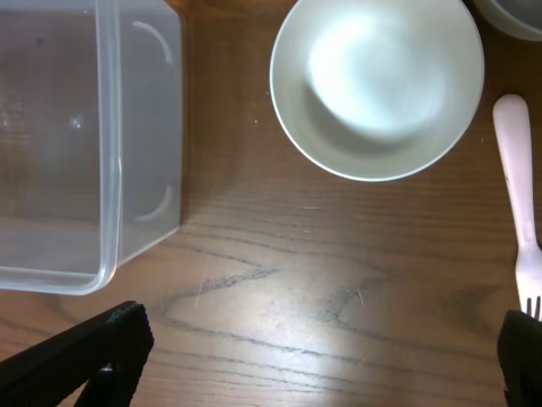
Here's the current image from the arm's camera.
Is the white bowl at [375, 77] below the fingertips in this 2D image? No.
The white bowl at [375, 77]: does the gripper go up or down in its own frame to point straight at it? Up.
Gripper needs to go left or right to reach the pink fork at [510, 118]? Right.
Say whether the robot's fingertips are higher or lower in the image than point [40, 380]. Higher.
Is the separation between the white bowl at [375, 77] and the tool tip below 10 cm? No.
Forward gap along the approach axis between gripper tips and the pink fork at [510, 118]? About 0.166 m.
